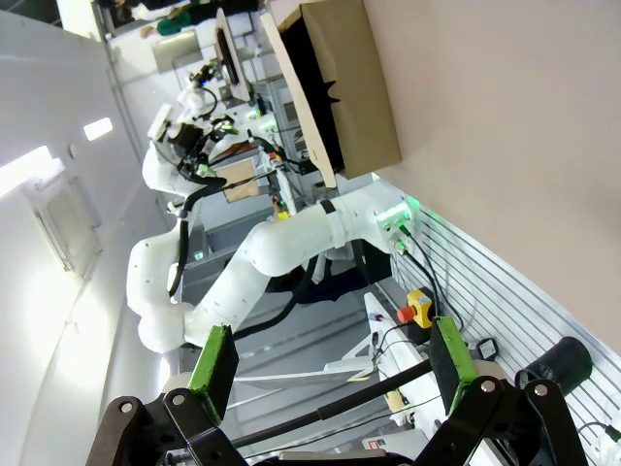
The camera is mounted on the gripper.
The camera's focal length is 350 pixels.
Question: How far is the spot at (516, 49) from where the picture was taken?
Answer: Approximately 21.1 centimetres

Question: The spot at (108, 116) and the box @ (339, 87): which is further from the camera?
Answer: The spot at (108, 116)

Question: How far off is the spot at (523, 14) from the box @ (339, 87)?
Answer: Approximately 26.3 centimetres

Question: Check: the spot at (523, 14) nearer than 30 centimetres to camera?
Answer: Yes

